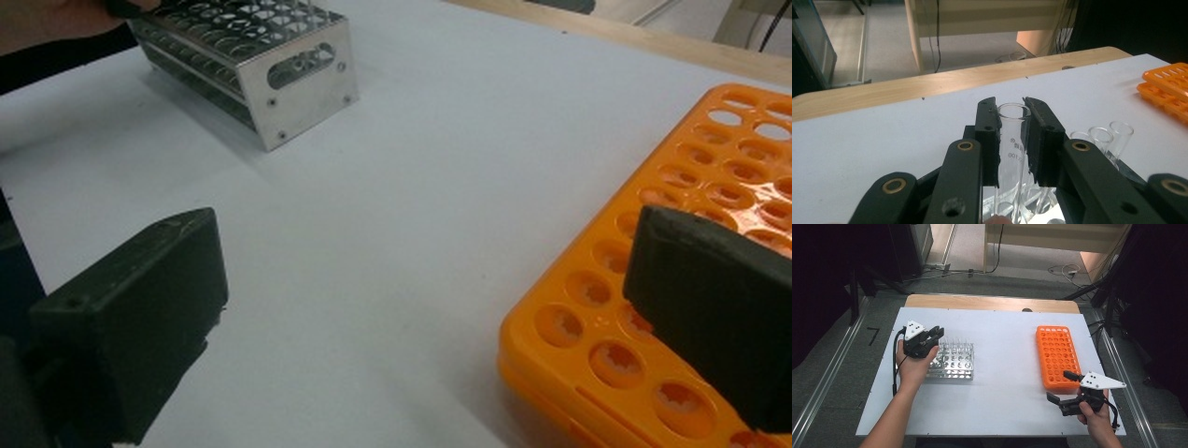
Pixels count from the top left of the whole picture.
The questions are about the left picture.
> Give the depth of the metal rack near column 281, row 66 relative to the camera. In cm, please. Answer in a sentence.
The metal rack near column 281, row 66 is at a depth of 30.6 cm.
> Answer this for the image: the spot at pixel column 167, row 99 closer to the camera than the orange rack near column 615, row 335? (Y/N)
N.
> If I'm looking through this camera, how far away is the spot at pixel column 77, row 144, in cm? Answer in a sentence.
The range from the camera to the spot at pixel column 77, row 144 is 36.2 cm.
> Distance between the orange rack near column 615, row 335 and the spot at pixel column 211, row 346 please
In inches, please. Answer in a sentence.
Measured in 3D, the distance from the orange rack near column 615, row 335 to the spot at pixel column 211, row 346 is 7.6 in.
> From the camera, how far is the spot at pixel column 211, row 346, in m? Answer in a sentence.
The depth of the spot at pixel column 211, row 346 is 0.216 m.
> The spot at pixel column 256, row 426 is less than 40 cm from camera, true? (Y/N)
Y.
